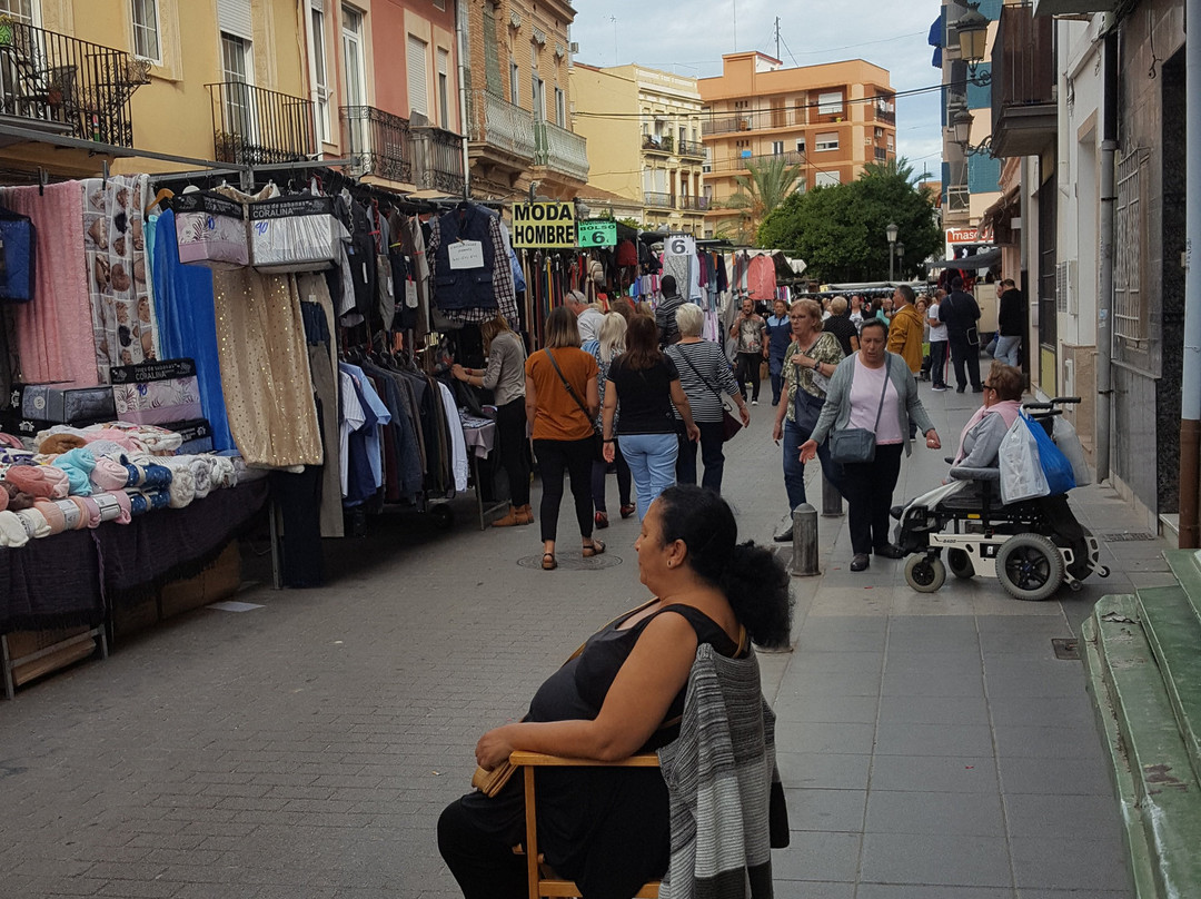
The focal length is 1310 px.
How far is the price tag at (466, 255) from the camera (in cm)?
1084.4
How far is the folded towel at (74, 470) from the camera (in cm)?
719.1
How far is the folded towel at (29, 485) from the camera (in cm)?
680.9
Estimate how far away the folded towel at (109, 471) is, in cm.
726.2
